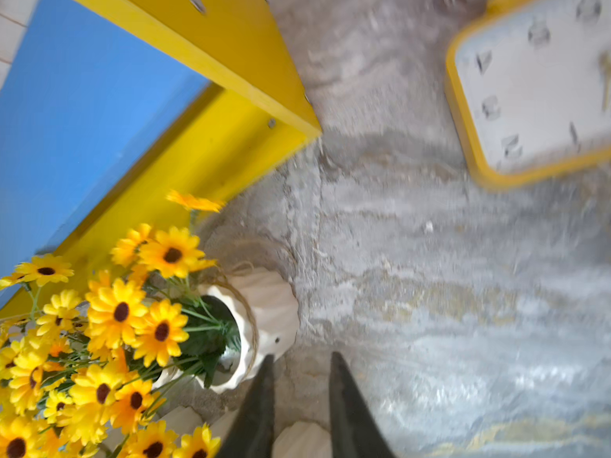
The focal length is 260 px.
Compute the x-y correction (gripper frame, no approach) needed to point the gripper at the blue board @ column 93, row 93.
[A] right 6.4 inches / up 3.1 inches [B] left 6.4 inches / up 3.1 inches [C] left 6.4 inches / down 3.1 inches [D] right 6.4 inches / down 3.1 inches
[B]

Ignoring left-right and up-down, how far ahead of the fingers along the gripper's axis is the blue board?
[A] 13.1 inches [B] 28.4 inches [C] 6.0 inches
[C]

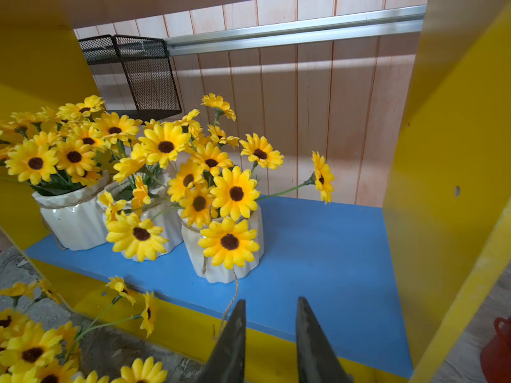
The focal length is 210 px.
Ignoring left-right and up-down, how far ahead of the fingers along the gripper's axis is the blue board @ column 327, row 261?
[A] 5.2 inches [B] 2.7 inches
[A]

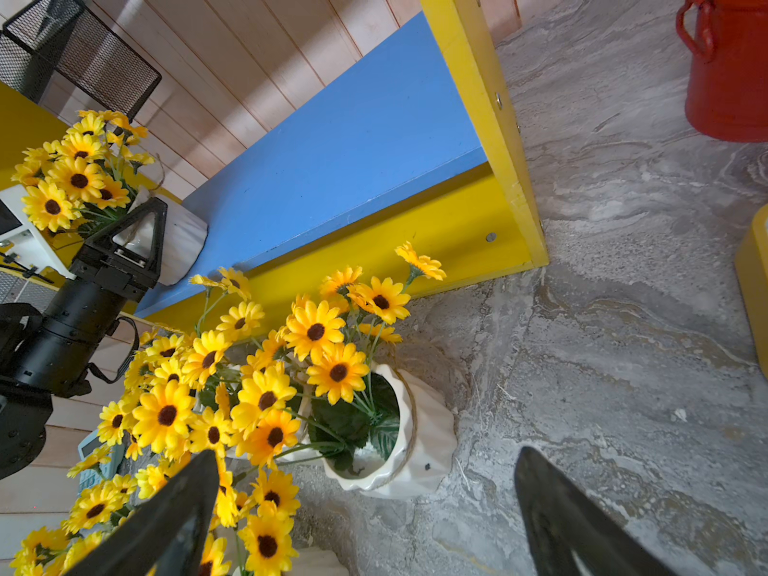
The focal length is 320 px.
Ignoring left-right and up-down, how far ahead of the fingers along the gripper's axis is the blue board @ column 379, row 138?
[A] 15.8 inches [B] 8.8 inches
[B]

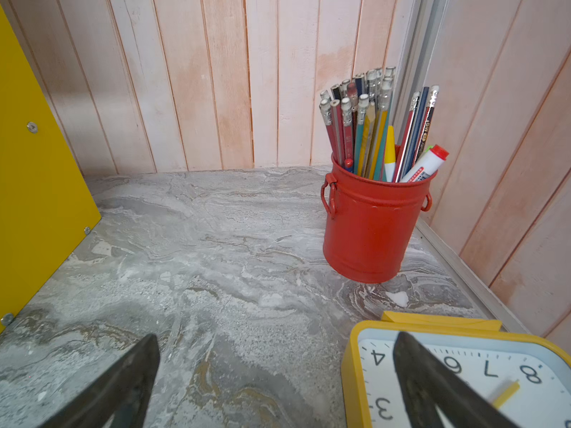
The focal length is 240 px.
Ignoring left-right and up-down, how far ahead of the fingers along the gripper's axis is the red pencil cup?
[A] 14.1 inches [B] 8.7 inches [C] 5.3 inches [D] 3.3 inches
[C]

